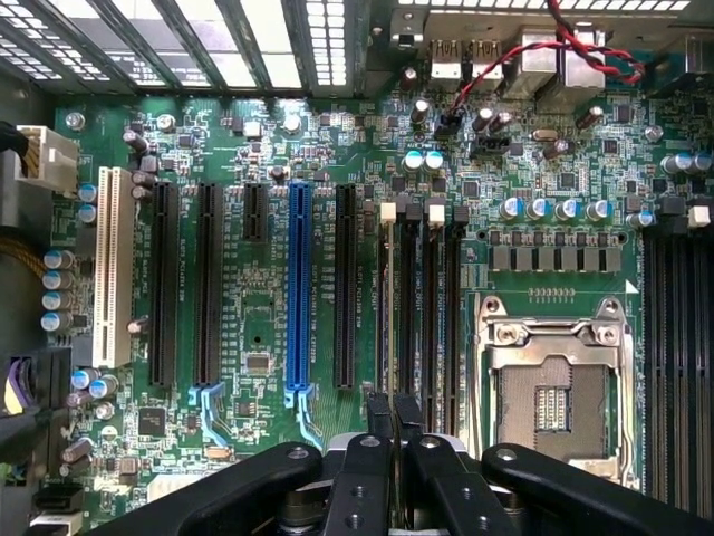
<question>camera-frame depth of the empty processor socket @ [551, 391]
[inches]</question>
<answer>Approximately 7.9 in</answer>
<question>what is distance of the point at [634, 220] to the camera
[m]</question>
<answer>Approximately 0.203 m</answer>
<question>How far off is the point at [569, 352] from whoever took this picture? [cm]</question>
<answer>Approximately 20.0 cm</answer>
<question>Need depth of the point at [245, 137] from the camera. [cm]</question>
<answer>Approximately 20.5 cm</answer>
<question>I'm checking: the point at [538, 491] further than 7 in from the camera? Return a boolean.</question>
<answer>False</answer>
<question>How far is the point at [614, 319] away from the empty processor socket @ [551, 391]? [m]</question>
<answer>Approximately 0.045 m</answer>
